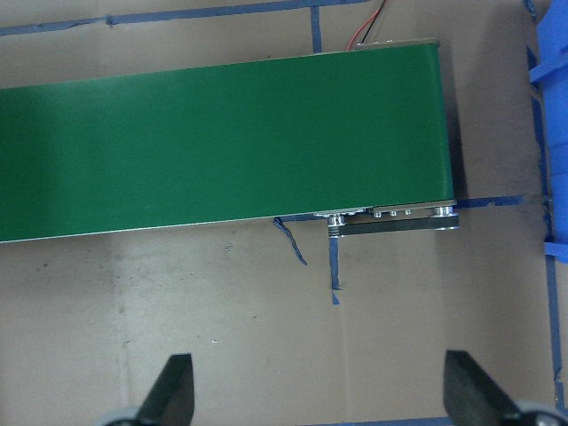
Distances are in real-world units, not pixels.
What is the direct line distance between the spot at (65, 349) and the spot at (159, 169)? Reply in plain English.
About 24.8 centimetres apart.
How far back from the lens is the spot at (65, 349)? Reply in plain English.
Close to 47.2 centimetres.
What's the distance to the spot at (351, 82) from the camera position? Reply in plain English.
Roughly 39.5 centimetres.
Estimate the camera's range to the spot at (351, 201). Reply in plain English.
39.0 centimetres.
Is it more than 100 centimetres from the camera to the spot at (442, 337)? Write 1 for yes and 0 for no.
0
